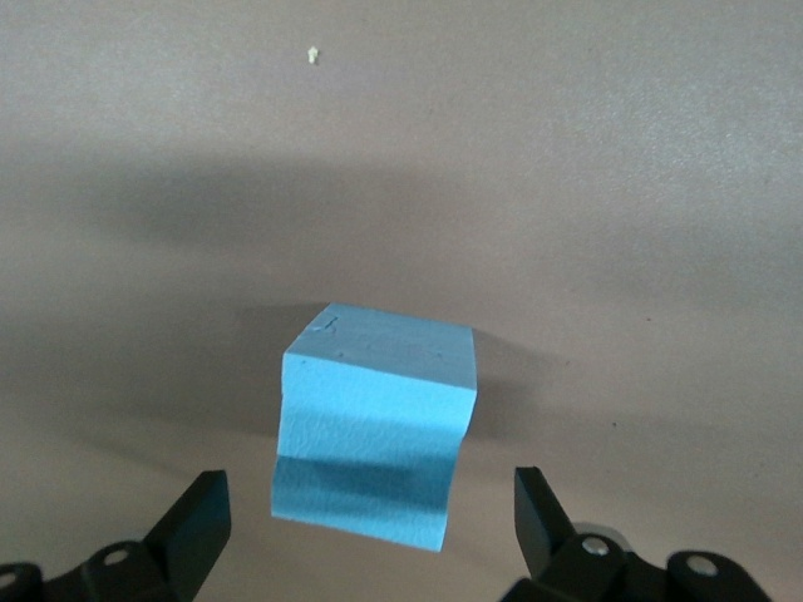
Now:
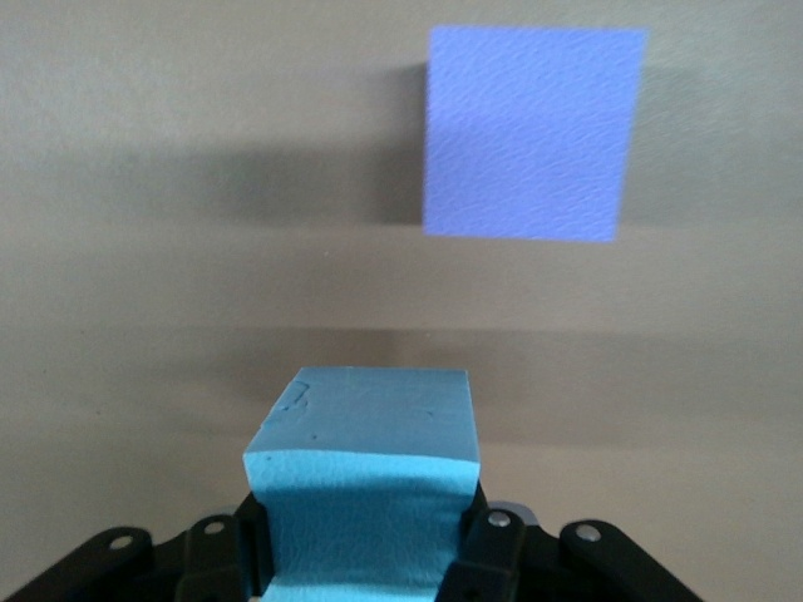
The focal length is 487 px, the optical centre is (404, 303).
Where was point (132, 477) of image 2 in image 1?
[622, 518]
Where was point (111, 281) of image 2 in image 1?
[734, 267]
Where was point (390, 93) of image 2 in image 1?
out of view
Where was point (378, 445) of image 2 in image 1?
moved
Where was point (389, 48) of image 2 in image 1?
out of view
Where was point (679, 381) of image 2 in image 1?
out of view
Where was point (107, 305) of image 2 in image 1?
[712, 297]
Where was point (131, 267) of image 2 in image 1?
[774, 253]
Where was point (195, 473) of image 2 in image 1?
[715, 523]
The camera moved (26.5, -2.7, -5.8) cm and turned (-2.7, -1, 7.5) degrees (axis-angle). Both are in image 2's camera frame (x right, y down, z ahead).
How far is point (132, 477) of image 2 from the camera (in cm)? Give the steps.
In image 1: (622, 518)
Lens distortion: small
Without the rotation = (622, 518) rotated by (2.7, 1, -7.5) degrees = (653, 463)
Parallax in x = 653 − 132 = 521 px
Pixels from centre = 653 − 404 = 249 px
Depth = (focal length × move right − pixels from centre × move ahead) / parallax = (487 × 26.5 − 249 × (-5.8)) / 521 = (12905.5 − (-1444.2)) / 521 = 14349.7 / 521 = 27.5 cm
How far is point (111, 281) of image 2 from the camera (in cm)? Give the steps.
In image 1: (734, 267)
Lens distortion: small
Without the rotation = (734, 267) rotated by (2.7, 1, -7.5) degrees = (740, 199)
Parallax in x = 740 − 111 = 629 px
Pixels from centre = 740 − 404 = 336 px
Depth = (focal length × move right − pixels from centre × move ahead) / parallax = (487 × 26.5 − 336 × (-5.8)) / 629 = (12905.5 − (-1948.8)) / 629 = 14854.3 / 629 = 23.6 cm
